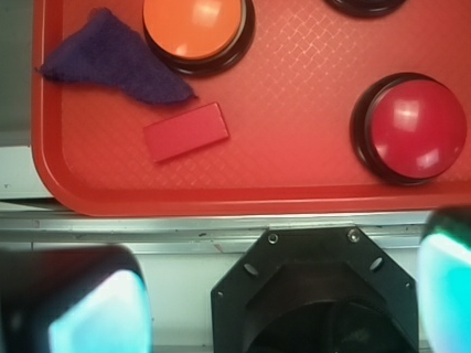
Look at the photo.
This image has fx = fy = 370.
How long is the red block from one end to the other? Answer in a sentence. -> In the real world, the longest dimension of the red block is about 0.062 m.
Camera distance of the red tray? Answer in a sentence. -> Measured from the camera, the red tray is 0.290 m away.
please estimate depth for the red block
Answer in a sentence. -> The scene depth at the red block is 0.283 m.
Please estimate how far the red block seen at (186, 131) lies from the orange-topped button seen at (195, 14). Answer in a sentence. -> The real-world distance between the red block and the orange-topped button seen at (195, 14) is approximately 0.088 m.
How long would a straight line from the dark blue cloth seen at (110, 61) to the red tray seen at (280, 184) be? Answer in a sentence. -> From the dark blue cloth to the red tray it is 0.165 m.
Is the red block's width under 0.017 m? -> no
